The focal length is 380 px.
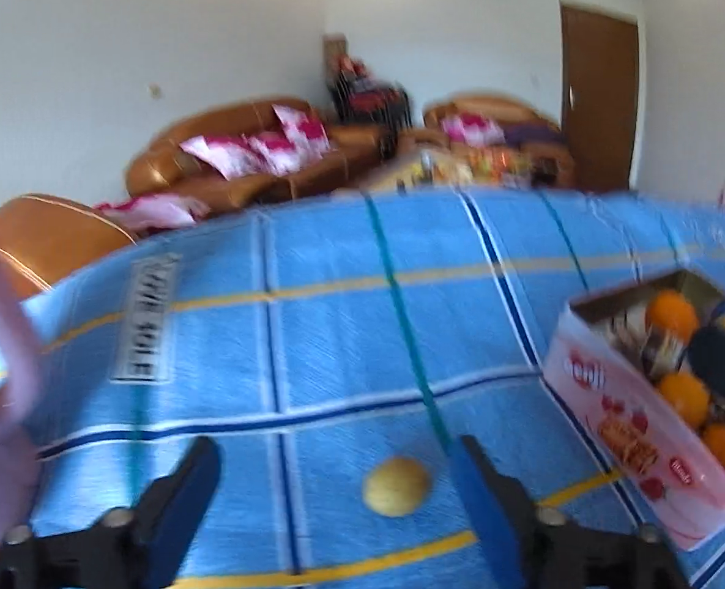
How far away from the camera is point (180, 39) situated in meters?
1.99

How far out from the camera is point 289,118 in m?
2.70

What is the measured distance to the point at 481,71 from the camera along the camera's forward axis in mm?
3352

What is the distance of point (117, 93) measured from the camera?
1696mm

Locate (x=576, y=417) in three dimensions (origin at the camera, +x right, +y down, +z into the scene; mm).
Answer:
(122, 64, 178)

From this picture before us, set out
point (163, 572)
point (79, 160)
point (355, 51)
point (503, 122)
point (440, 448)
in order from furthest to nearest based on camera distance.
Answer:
point (355, 51), point (503, 122), point (79, 160), point (440, 448), point (163, 572)

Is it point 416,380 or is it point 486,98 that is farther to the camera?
point 486,98

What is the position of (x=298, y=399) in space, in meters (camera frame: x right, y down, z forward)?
(-0.032, 0.053, 0.181)

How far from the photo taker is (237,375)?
0.18 m

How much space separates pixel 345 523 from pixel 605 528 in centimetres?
12.1

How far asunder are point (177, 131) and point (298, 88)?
1.75 meters

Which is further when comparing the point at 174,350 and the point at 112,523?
the point at 174,350

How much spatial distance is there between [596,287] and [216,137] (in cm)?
227.2

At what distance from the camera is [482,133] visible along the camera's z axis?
115.56 inches

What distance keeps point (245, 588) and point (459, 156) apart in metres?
2.25

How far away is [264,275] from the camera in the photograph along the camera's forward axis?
232 mm

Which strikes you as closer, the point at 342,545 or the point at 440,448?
the point at 342,545

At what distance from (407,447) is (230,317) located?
12.3cm

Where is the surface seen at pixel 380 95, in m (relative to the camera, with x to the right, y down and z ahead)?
(0.212, -1.988, 3.357)

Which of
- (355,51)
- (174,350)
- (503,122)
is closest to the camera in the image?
(174,350)

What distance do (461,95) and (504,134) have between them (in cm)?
79.6

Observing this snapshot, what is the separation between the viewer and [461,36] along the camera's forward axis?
3221 millimetres

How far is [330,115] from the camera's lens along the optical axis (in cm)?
376.9
